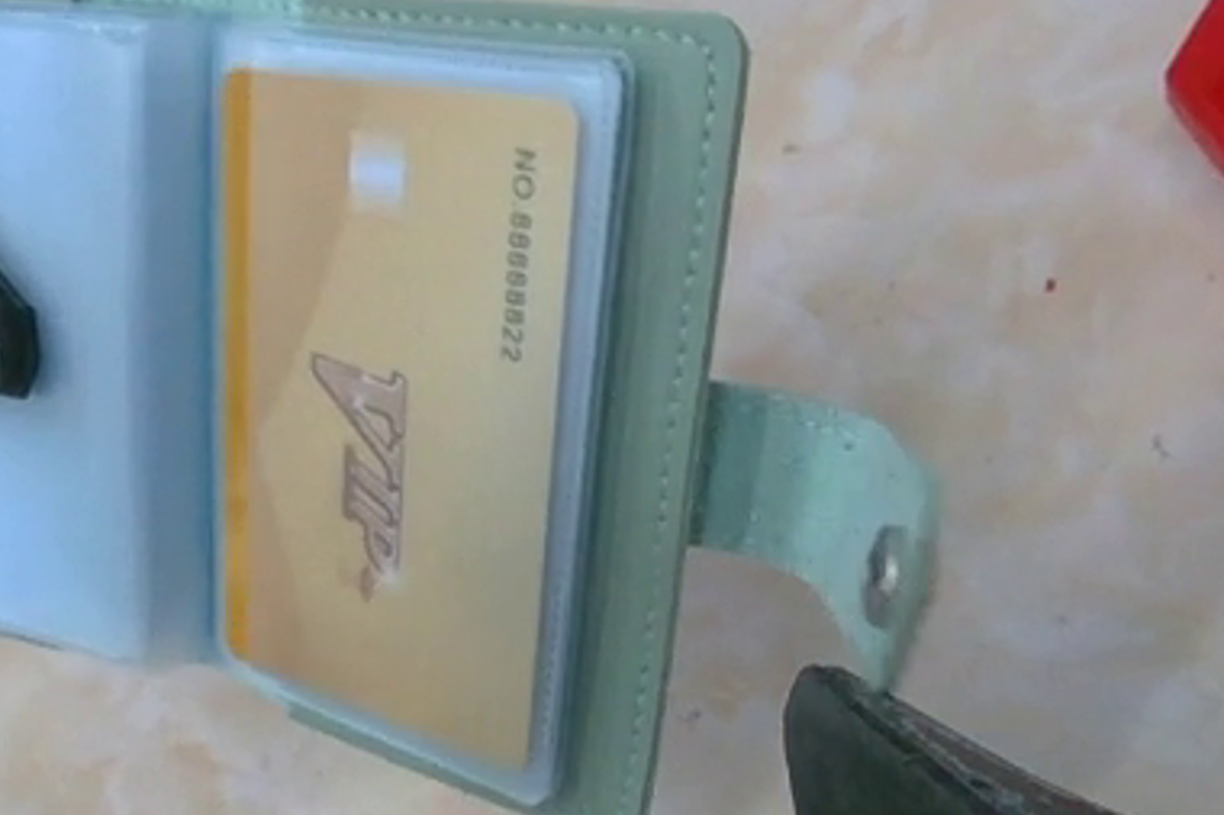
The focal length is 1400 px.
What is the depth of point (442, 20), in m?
0.162
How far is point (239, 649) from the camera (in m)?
0.203
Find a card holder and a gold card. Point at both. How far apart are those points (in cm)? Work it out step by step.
Card holder: pixel (368, 459), depth ≈ 17.9 cm
Gold card: pixel (397, 185), depth ≈ 16.6 cm
Difference across the image ≈ 3.2 cm
Depth difference = 17.9 - 16.6 = 1.3 cm
Total distance = √(difference across the image² + depth difference²) = √(3.2² + 1.3²) = 3.5 cm
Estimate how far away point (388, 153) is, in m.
0.166
